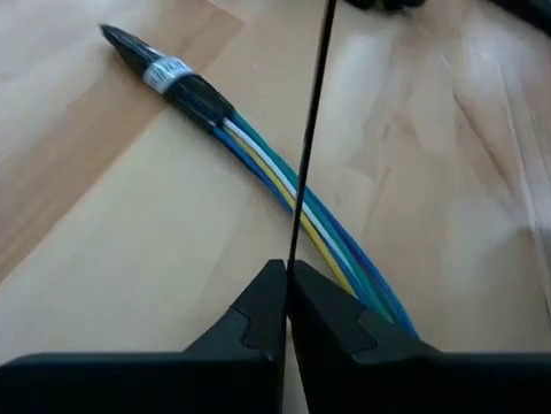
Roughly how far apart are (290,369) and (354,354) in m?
0.06

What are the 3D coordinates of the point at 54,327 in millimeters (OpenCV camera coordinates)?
(-60, 33, 97)

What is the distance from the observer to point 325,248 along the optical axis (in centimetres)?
13.5

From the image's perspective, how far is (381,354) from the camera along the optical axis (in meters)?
0.06

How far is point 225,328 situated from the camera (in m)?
0.06

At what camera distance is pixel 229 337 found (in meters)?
0.06

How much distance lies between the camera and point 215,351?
0.184 ft

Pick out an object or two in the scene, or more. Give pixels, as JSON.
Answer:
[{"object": "thin dark ziptie", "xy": [310, 127]}, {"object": "cables", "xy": [262, 161]}]

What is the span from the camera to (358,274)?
131 millimetres

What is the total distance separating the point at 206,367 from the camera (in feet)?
0.11

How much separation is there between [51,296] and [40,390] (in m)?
0.08

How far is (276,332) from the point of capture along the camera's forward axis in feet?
0.21

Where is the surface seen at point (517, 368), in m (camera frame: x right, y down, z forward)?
(0.023, 0.015, 0.036)

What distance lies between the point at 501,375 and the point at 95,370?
1.50 inches
